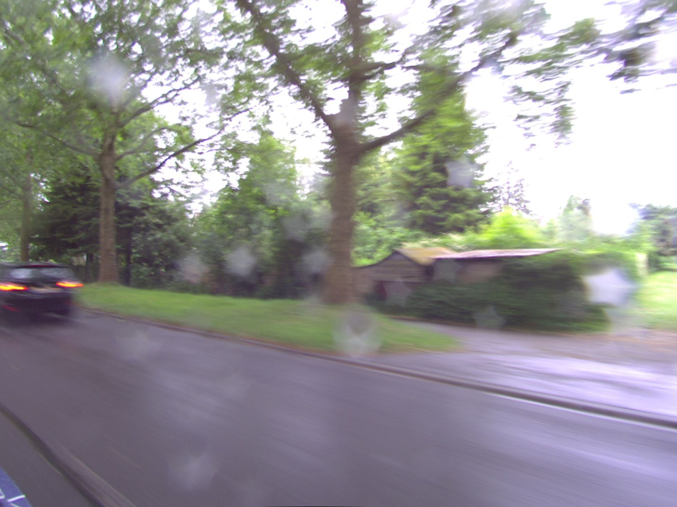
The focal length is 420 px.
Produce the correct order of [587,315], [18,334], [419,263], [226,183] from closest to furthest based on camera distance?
1. [18,334]
2. [587,315]
3. [419,263]
4. [226,183]

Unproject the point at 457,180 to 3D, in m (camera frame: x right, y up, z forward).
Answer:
(8.81, 5.31, 31.84)

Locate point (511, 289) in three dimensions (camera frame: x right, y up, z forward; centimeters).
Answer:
(527, -108, 1322)

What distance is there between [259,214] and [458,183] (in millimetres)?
16657

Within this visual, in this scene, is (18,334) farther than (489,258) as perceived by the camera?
No

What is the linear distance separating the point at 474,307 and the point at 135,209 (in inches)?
1037

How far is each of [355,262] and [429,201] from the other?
18786 mm

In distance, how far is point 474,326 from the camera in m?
13.5

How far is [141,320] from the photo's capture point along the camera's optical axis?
10180 millimetres

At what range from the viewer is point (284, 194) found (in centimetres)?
2771

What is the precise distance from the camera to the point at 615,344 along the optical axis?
1052 centimetres

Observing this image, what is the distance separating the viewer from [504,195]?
33.4m

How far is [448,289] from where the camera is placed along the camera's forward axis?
47.7ft

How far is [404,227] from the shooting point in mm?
30797

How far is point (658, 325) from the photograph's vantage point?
41.7 feet

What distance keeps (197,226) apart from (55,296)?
20481 millimetres

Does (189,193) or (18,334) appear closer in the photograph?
(18,334)

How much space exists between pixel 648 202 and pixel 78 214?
51.0 m

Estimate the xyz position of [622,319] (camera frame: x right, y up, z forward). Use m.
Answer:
(8.88, -2.01, 13.75)

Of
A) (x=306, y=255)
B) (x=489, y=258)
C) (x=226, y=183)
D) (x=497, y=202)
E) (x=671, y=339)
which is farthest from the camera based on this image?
(x=497, y=202)

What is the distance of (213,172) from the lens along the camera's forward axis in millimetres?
24759

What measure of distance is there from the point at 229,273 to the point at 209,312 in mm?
10815

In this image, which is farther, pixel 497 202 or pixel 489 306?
pixel 497 202
